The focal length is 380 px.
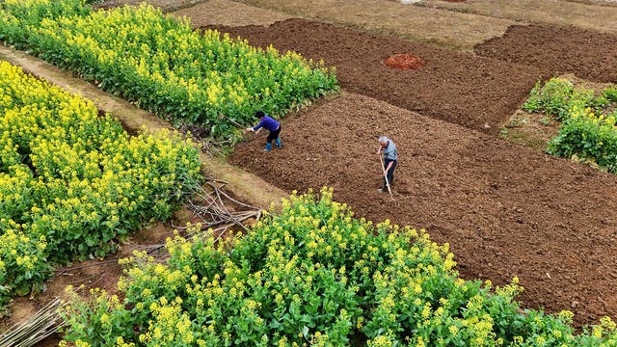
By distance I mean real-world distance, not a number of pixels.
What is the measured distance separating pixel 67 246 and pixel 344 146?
677cm

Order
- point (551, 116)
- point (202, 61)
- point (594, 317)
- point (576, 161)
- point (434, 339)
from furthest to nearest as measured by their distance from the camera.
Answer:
1. point (202, 61)
2. point (551, 116)
3. point (576, 161)
4. point (594, 317)
5. point (434, 339)

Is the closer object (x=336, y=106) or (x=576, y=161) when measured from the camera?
(x=576, y=161)

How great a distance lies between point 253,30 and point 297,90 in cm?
764

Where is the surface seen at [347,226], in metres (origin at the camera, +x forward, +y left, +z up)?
(6.86, -0.70, -0.96)

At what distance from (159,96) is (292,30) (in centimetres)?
868

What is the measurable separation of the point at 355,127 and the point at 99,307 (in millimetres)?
7864

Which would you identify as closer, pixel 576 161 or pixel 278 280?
pixel 278 280

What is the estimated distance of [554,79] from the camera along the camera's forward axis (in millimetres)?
12516

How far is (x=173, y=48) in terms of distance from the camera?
567 inches

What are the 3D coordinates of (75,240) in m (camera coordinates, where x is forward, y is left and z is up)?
(7.38, 4.49, -1.29)

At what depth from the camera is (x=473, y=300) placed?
220 inches

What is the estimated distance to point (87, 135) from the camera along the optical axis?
9.82 metres

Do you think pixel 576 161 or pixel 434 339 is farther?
pixel 576 161

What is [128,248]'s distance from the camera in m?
7.73

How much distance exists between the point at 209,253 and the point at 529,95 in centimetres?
1150

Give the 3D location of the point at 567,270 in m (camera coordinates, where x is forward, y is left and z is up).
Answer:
(6.96, -4.71, -1.76)

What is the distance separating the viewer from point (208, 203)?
8.71 meters

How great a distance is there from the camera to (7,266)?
260 inches

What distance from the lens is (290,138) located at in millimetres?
10852

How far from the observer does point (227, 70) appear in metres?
13.3

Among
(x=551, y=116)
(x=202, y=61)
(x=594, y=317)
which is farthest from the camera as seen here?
(x=202, y=61)

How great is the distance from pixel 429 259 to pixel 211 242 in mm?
3715
